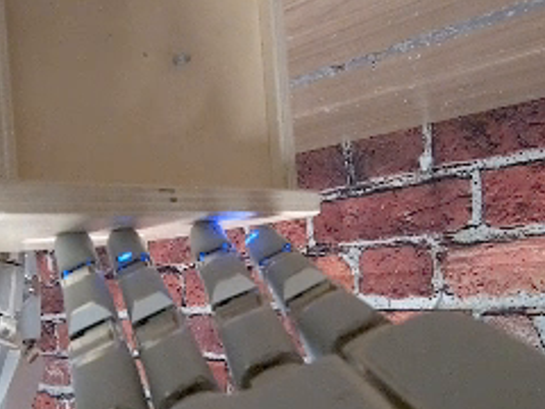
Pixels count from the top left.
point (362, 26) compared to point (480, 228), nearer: point (362, 26)
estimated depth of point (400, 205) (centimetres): 65.3
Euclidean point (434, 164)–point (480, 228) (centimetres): 8.1
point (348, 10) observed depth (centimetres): 31.5
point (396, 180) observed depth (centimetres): 65.7
